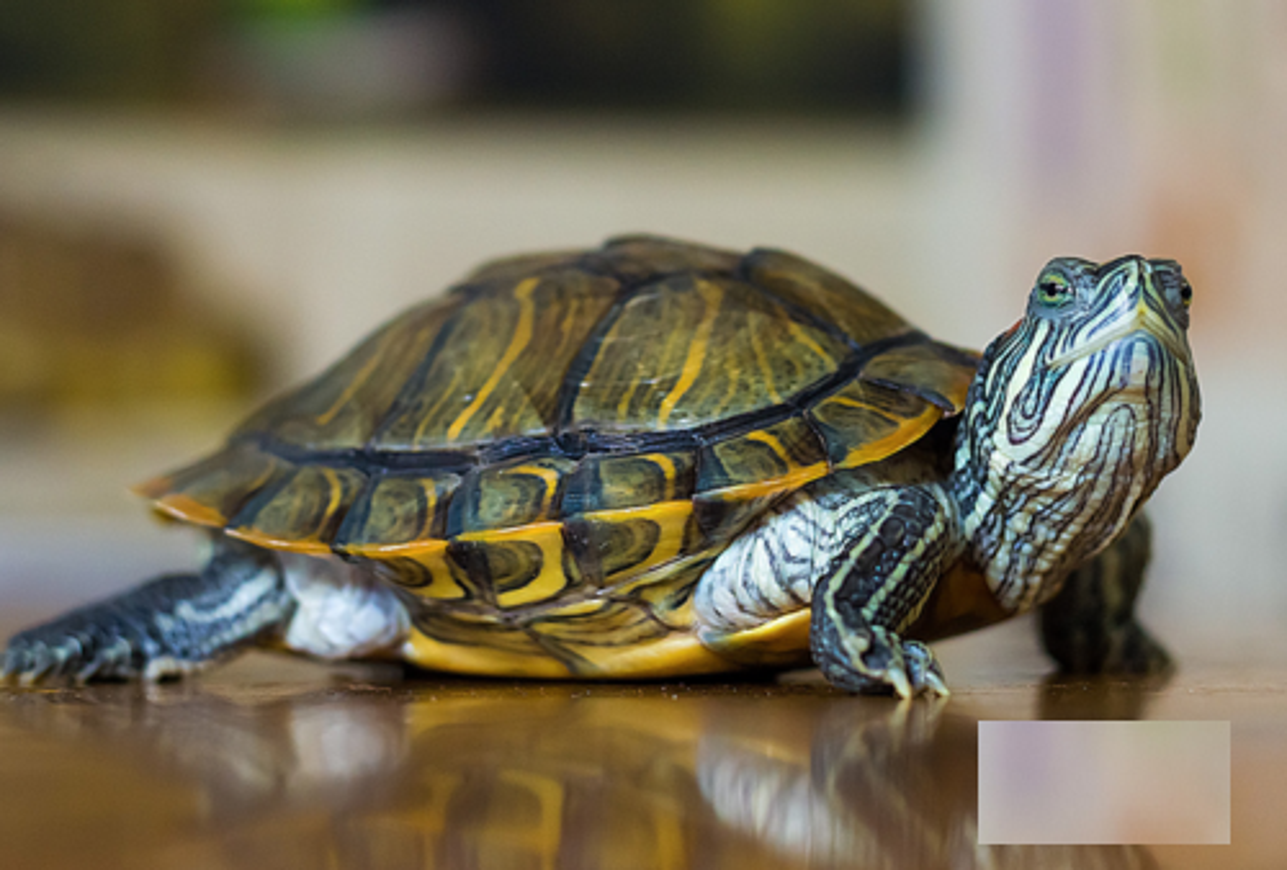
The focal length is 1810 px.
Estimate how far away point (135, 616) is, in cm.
35.3
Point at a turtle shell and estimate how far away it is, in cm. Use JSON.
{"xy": [572, 446], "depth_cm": 32.5}
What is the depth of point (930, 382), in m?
0.324
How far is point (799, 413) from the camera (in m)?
0.318
